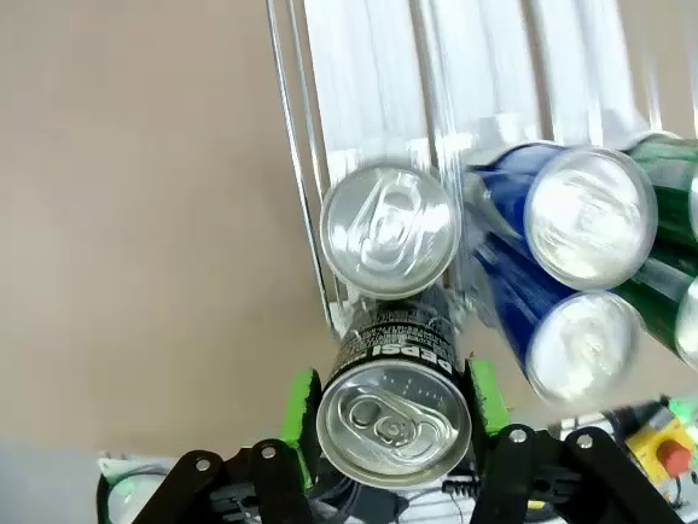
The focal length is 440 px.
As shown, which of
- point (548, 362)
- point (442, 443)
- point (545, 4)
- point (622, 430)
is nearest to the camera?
point (442, 443)

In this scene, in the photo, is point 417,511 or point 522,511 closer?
point 522,511

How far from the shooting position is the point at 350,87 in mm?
259

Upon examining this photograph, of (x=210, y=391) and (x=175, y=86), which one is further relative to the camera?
(x=210, y=391)

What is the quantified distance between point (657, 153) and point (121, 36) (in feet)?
1.141

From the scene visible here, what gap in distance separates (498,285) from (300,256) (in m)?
0.139

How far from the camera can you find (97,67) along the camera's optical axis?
0.886 feet

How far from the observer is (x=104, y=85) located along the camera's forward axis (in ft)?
0.898

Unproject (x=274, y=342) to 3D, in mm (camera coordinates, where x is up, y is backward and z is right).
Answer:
(-59, -316, -55)

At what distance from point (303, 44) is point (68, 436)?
0.426m

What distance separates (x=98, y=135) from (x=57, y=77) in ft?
0.229

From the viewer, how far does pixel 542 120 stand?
25.4 centimetres

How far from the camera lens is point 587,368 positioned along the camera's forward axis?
0.506 feet

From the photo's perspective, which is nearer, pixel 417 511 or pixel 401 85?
pixel 401 85

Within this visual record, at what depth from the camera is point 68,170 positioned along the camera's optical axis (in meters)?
0.293

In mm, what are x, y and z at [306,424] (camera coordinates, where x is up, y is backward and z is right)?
(-48, -123, -13)

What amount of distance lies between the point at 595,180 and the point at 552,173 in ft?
0.058

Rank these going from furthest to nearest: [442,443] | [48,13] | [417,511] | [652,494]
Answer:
[417,511] > [48,13] > [442,443] > [652,494]

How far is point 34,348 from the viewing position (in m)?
0.340

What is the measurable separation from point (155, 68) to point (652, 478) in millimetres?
680

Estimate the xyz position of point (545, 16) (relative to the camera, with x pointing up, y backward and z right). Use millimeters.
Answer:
(162, -235, 127)

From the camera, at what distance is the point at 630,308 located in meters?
0.146

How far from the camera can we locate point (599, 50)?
23.7 centimetres
